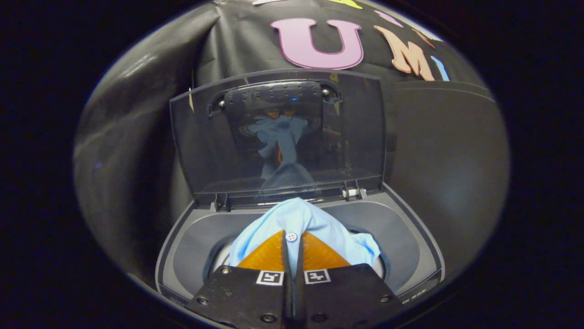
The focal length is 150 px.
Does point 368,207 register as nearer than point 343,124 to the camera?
No

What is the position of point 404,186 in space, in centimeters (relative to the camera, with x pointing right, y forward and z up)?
(20.0, 22.2, -3.3)

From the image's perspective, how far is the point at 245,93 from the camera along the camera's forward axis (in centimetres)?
14.9

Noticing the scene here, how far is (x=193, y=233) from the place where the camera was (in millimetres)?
184

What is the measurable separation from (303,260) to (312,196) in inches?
6.58

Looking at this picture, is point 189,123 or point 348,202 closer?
point 189,123

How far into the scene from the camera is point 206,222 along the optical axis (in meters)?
0.21

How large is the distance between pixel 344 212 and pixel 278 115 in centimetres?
19.4

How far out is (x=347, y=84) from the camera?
6.68 inches

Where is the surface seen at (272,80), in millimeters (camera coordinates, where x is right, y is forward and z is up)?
(-30, 159, 135)

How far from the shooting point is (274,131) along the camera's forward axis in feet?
0.63

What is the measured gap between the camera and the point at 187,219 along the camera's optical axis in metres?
0.20

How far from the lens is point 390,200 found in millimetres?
209

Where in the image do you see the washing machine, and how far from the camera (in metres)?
(410, 237), 0.132 metres

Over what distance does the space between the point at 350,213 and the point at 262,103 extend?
0.742 feet

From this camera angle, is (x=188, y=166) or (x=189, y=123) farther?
(x=188, y=166)

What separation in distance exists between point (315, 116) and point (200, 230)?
274 mm

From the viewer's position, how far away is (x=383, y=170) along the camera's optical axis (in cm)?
23.6
